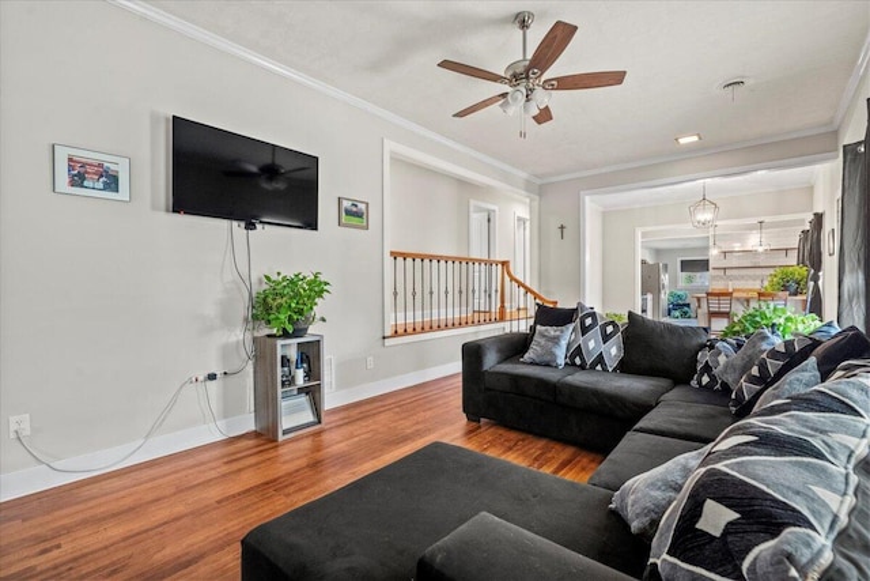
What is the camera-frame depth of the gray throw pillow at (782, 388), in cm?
155.1
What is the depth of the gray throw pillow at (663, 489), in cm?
106.9
